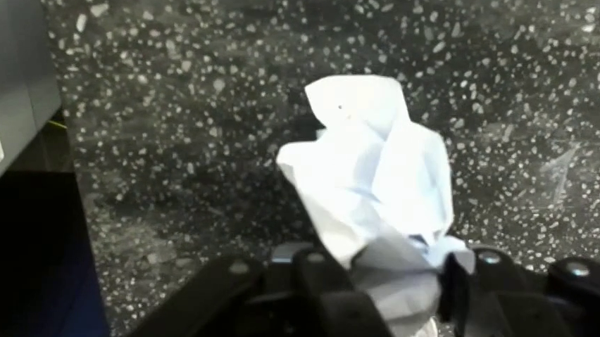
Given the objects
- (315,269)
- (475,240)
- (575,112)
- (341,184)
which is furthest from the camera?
(475,240)

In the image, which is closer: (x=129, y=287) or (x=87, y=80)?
(x=87, y=80)

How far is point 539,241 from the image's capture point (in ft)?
0.624

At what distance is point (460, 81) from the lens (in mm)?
156

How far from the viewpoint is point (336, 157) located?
0.470 feet

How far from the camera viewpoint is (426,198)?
139 mm

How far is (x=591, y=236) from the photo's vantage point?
0.189 m

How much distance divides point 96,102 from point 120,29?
2.5 cm

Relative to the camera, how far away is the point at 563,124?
166 mm

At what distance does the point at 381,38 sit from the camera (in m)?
0.148

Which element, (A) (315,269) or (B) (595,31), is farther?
(B) (595,31)

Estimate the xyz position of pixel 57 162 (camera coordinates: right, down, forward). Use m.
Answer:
(-0.521, -0.012, 1.088)

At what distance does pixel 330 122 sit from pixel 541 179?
0.077 meters

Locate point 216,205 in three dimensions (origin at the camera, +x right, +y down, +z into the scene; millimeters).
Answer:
(-29, 13, 176)

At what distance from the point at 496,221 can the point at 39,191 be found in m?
1.011

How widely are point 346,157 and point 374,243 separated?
2.4 centimetres

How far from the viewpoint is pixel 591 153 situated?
17.2 centimetres

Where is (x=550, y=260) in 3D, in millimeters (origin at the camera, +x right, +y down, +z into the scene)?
(92, 34, 195)

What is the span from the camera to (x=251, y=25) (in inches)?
5.66

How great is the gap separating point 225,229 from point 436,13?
9.8cm

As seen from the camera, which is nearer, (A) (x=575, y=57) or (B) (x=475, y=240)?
(A) (x=575, y=57)

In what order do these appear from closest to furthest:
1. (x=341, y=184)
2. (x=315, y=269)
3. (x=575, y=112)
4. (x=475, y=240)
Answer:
1. (x=315, y=269)
2. (x=341, y=184)
3. (x=575, y=112)
4. (x=475, y=240)

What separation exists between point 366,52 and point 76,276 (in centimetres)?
78.5
